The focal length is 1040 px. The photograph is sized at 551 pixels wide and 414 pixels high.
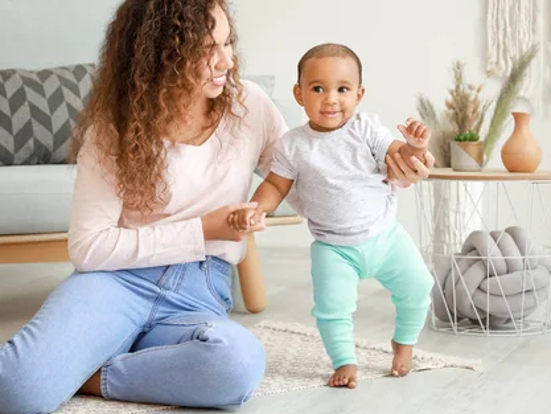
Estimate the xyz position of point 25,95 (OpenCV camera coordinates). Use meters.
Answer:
(-0.68, -0.30, 2.86)

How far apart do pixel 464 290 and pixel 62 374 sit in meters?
1.04

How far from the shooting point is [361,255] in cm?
192

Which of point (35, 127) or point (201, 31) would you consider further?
point (35, 127)

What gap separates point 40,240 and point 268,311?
631 mm

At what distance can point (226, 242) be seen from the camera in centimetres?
194

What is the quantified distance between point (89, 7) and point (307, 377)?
1674 mm

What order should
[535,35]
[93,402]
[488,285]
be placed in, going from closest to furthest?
[93,402]
[488,285]
[535,35]

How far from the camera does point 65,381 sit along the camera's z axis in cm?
173

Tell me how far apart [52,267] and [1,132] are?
1.02 m

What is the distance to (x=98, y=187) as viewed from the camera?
6.06 feet

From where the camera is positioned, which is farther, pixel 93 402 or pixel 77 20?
pixel 77 20

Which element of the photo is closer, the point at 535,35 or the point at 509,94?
the point at 509,94

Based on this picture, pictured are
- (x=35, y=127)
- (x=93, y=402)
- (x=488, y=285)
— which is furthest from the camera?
(x=35, y=127)

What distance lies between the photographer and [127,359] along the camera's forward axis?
5.87 ft

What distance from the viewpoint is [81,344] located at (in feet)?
5.71

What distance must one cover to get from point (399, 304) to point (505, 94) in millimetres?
813

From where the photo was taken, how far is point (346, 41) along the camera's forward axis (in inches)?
144

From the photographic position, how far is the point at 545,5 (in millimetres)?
3346

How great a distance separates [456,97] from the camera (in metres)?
2.53

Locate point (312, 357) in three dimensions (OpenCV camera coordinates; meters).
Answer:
(0.08, 0.31, 2.12)

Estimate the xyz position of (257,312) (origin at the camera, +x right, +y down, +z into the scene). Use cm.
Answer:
(-5, 27, 270)

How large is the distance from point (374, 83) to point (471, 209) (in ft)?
3.16
